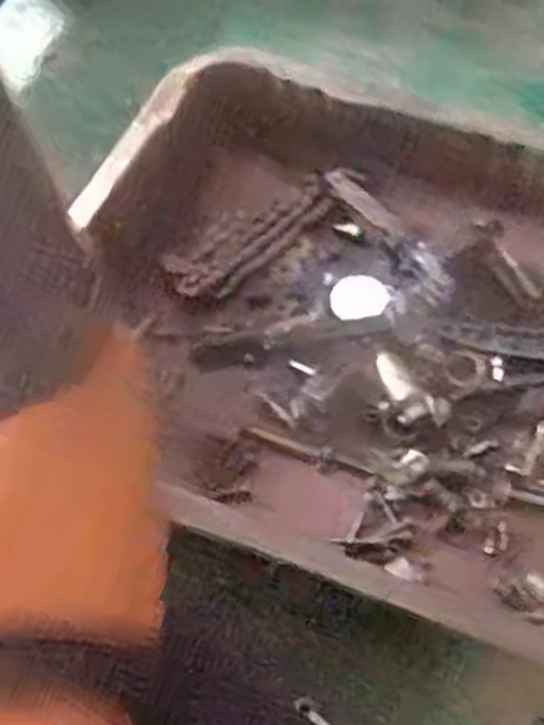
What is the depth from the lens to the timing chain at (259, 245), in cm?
81.3
